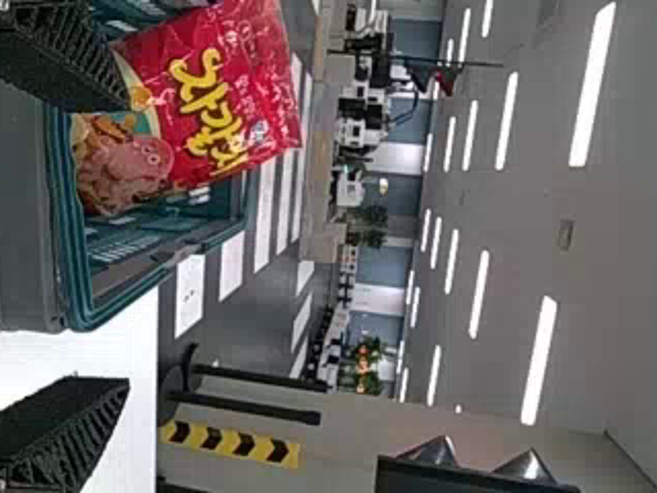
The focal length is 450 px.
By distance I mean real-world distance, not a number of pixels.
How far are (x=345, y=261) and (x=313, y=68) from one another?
851.1cm

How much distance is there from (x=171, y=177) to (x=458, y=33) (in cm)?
1177.1

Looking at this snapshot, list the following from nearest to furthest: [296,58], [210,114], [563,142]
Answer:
[210,114] → [563,142] → [296,58]

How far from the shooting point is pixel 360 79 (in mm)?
8716

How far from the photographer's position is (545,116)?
478.5 centimetres

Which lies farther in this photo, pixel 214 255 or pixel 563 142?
pixel 563 142

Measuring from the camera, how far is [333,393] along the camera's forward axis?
311.6 cm

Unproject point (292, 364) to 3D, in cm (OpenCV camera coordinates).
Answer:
(-61.0, 196.3, 738.3)

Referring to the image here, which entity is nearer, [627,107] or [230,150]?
[230,150]

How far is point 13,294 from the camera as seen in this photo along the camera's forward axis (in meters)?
0.193

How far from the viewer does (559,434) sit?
2923 millimetres

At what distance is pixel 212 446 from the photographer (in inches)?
94.89

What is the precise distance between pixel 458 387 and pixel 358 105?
5530mm

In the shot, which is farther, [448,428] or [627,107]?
[627,107]

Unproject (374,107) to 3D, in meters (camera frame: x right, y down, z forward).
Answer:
(0.967, -2.970, 9.589)

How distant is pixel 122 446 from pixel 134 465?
6.0 cm

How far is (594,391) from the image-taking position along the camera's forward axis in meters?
3.192

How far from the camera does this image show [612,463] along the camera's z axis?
266.8 cm

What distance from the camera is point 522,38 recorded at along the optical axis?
5.907 meters

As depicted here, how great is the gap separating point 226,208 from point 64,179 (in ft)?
0.944

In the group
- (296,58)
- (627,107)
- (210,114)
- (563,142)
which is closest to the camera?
(210,114)

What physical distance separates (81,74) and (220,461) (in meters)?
2.685

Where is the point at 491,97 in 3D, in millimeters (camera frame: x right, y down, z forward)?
(2552, -2350, 7162)
